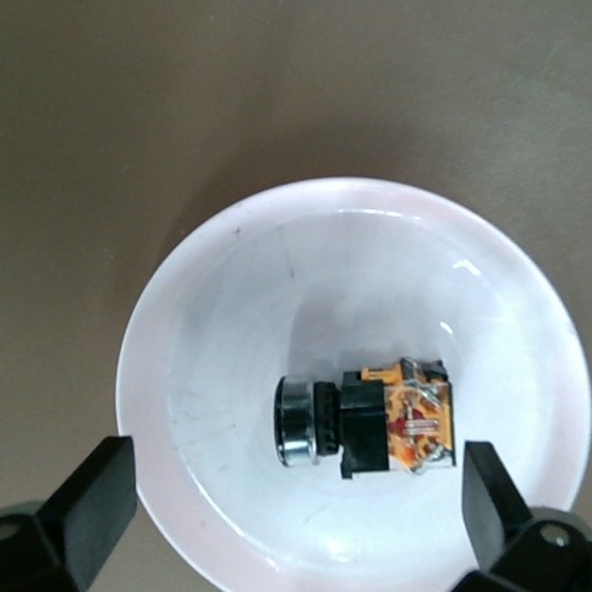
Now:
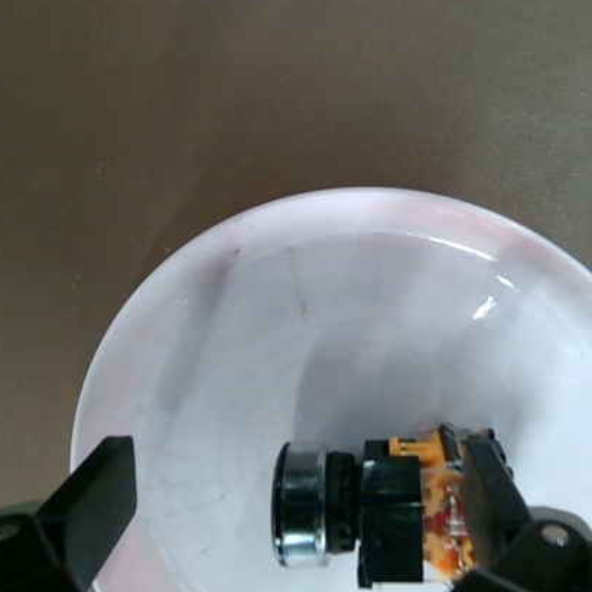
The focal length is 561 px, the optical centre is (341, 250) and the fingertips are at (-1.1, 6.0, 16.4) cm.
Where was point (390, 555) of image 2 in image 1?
[364, 452]
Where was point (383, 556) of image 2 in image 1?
[359, 454]
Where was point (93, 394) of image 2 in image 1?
[129, 352]
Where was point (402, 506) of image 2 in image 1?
[371, 415]
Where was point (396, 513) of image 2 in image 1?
[367, 420]
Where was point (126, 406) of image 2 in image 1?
[155, 358]
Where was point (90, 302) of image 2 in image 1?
[122, 276]
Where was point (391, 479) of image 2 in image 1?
[363, 397]
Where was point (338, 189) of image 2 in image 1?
[315, 180]
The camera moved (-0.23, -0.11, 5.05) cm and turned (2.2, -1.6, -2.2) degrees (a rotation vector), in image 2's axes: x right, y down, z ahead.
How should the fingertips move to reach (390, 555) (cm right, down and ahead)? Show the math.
Same point in image 1: (364, 452)
Lens distortion: small
Corrected for the turn = (364, 452) rotated by (-2.2, 1.6, 2.2) degrees = (372, 478)
Disparity in y = 478 - 555 = -77 px
Pixels from centre = 478 - 250 = 228 px
Depth = (focal length * move down - pixels from centre * move ahead) / disparity = (561 * (-0.11) - 228 * 5.05) / (-77) = (-61.71 - 1151.4) / (-77) = -1213.11 / (-77) = 15.8 cm
Right of the camera = (x - centre x) * depth / focal length = (390 - 341) * 15.8 / 561 = 1.4 cm
Down from the camera = (y - centre y) * depth / focal length = (555 - 250) * 15.8 / 561 = 8.6 cm
From the fingertips = (right, down, depth) - fingertips = (1.4, 8.6, 15.8) - (-1.1, 6.0, 16.4) = (2.5, 2.6, -0.6) cm
Between the fingers? no
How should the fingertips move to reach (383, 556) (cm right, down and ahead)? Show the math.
Same point in image 1: (359, 454)
Lens distortion: small
Corrected for the turn = (359, 454) rotated by (-2.2, 1.6, 2.2) degrees = (367, 480)
Disparity in y = 480 - 556 = -76 px
Pixels from centre = 480 - 250 = 230 px
Depth = (focal length * move down - pixels from centre * move ahead) / disparity = (561 * (-0.11) - 230 * 5.05) / (-76) = (-61.71 - 1161.5) / (-76) = -1223.21 / (-76) = 16.1 cm
Right of the camera = (x - centre x) * depth / focal length = (383 - 341) * 16.1 / 561 = 1.2 cm
Down from the camera = (y - centre y) * depth / focal length = (556 - 250) * 16.1 / 561 = 8.8 cm
From the fingertips = (right, down, depth) - fingertips = (1.2, 8.8, 16.1) - (-1.1, 6.0, 16.4) = (2.3, 2.8, -0.3) cm
Between the fingers? no
